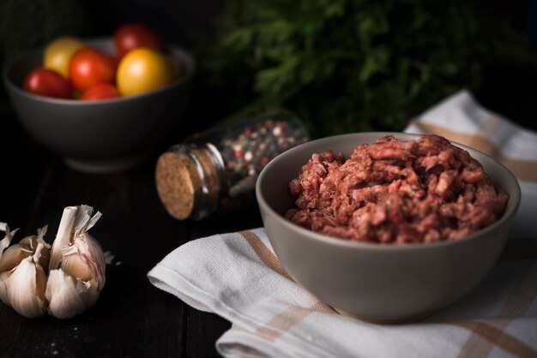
Question: Camera distance of the yellow tomato seen at (143, 72)?
Answer: 77.1 cm

Question: Seen from the camera, which is farther off, the gray ceramic bowl seen at (377, 264) or the glass spice jar seen at (222, 164)?
Answer: the glass spice jar

Question: I'd like the distance from the camera to pixel (222, 193).
Answer: 69.0 cm

